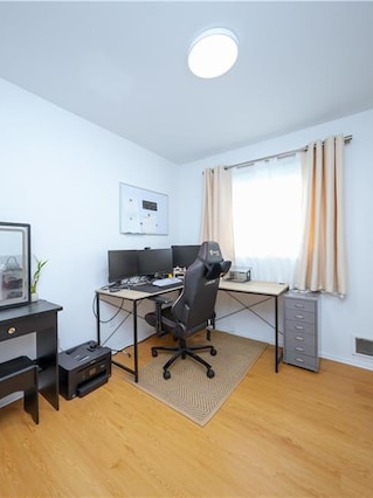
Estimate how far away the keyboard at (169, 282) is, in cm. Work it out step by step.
Edges: (151, 285), (182, 281)
Actual size ≈ 35.8 cm
Size in the image = √((182 − 151)² + (285 − 281)²) = 31 px
Focal length ≈ 230 px
Depth = focal length × actual size / size in the image = 230 × 35.8 / 31 = 265.6 cm
